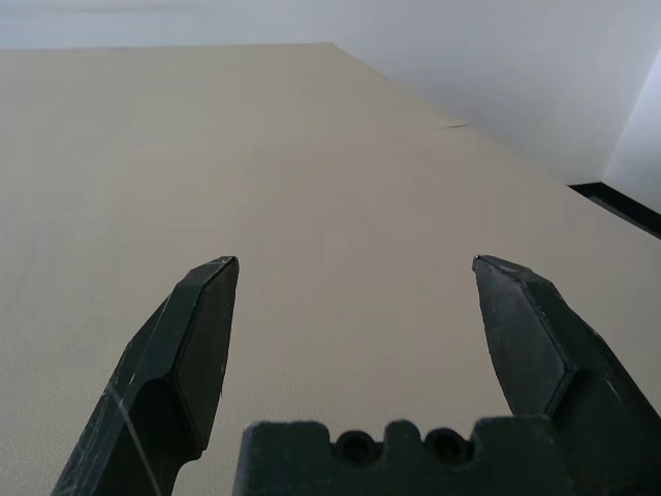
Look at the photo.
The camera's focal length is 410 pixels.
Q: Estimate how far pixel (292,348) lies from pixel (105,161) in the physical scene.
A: 285 mm
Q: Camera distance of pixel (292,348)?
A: 191 mm
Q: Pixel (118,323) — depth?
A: 201 mm
